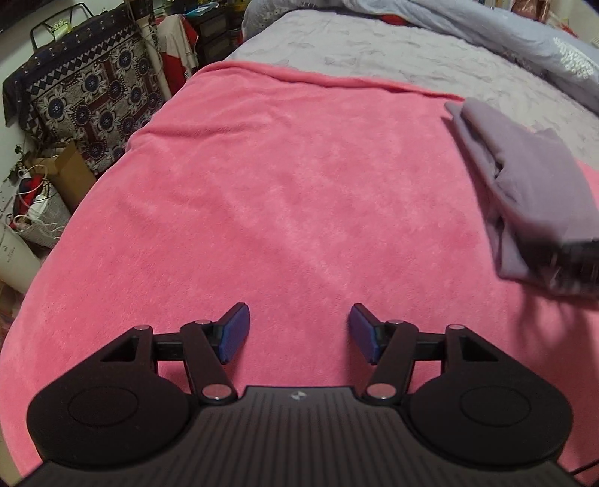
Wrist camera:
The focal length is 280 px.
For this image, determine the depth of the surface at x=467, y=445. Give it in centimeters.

I'd estimate 3.7 cm.

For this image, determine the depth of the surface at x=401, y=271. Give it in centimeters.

I'd estimate 18.3 cm.

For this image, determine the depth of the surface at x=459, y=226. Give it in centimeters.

I'd estimate 20.4 cm.

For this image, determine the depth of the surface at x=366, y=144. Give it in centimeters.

I'd estimate 25.8 cm.

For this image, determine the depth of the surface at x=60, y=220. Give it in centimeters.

I'd estimate 75.3 cm.

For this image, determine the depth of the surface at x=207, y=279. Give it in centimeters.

I'd estimate 17.1 cm.

